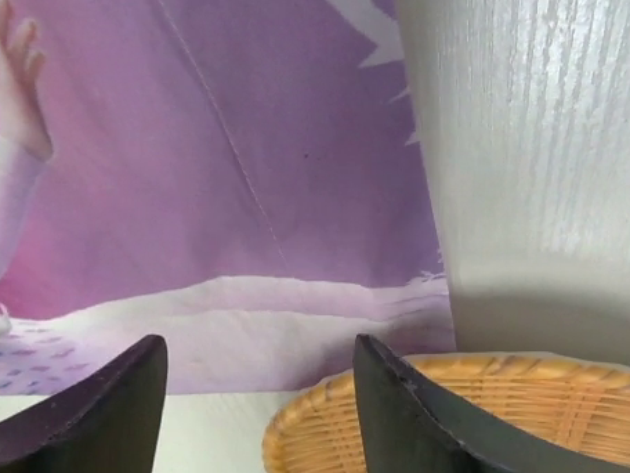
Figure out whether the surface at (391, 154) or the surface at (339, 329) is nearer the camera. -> surface at (391, 154)
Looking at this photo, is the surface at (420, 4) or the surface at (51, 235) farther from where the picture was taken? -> surface at (51, 235)
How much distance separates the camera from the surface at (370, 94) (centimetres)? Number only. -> 13.0
